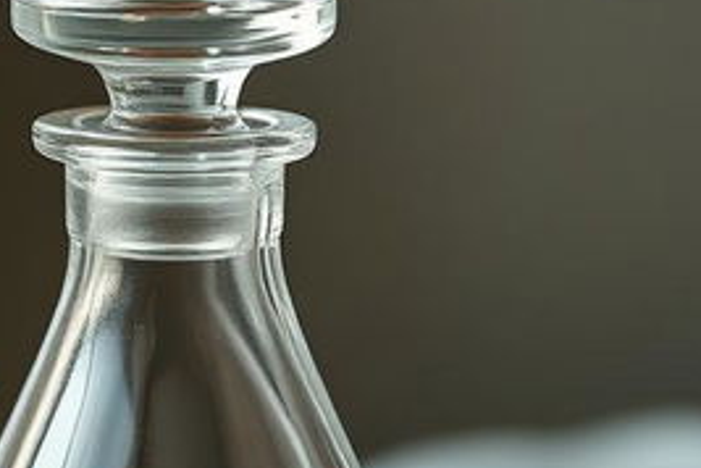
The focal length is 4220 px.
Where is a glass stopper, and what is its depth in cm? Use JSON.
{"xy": [174, 35], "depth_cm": 65.7}
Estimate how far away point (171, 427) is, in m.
0.68
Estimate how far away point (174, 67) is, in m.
0.66
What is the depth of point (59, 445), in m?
0.68
